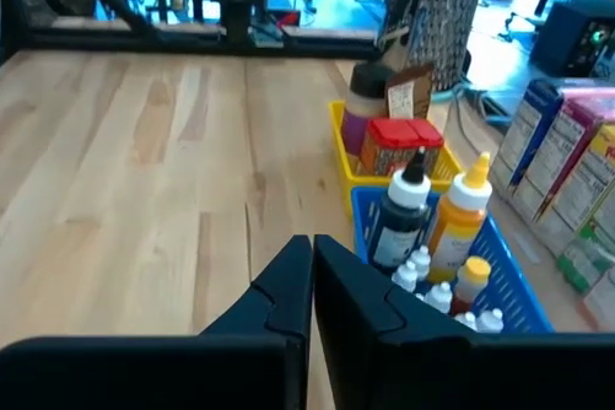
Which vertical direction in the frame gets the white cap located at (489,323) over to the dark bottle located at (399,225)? Up.
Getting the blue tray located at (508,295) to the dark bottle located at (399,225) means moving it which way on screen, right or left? Left.
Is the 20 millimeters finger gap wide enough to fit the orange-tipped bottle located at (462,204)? No.
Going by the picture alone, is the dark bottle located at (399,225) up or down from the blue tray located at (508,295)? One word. Up.
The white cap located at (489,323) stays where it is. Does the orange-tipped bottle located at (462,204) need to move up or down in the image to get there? Down.
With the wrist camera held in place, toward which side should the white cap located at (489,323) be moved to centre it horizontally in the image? Left.
